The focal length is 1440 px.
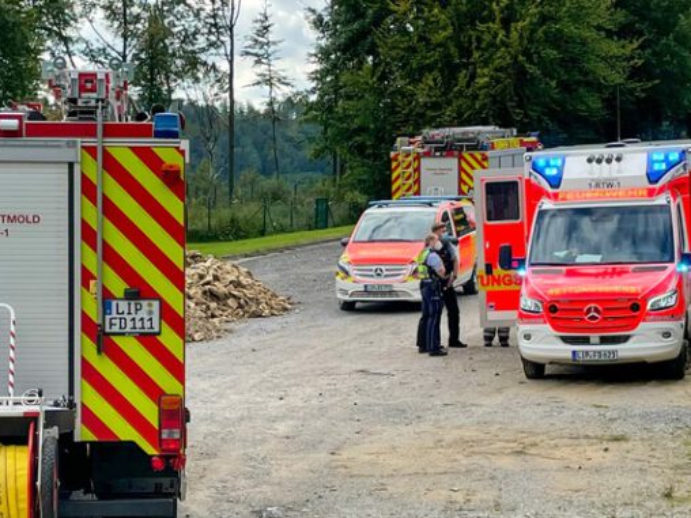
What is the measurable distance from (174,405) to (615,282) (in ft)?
29.4

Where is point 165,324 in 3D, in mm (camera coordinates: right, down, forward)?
(-1104, 400, 8841)

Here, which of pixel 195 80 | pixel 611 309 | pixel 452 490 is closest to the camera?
pixel 452 490

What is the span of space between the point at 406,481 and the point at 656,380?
6.20 meters

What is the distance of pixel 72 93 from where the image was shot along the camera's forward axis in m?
9.06

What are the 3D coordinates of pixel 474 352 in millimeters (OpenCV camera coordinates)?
(1813, 1324, 20335)

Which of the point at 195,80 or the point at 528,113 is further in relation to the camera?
the point at 195,80

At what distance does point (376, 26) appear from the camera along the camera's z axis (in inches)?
2348

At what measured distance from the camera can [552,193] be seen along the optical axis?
18.2m

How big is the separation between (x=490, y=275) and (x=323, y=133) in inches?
1749

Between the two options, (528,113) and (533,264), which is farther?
(528,113)

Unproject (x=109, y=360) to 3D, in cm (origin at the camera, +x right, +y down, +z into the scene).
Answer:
(-144, 62, 881)

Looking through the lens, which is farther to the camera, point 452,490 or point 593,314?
point 593,314

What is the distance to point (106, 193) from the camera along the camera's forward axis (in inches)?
345

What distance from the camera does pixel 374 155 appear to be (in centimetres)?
5653

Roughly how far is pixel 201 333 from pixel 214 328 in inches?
24.1

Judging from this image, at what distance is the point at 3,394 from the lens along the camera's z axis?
343 inches

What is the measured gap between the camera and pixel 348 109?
55469 millimetres

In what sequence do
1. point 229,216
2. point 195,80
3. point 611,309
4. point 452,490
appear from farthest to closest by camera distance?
point 195,80 > point 229,216 > point 611,309 > point 452,490

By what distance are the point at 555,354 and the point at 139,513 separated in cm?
896

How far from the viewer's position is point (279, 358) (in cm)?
2024

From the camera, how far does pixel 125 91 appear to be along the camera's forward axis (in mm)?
10641

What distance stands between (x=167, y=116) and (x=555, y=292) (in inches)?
350
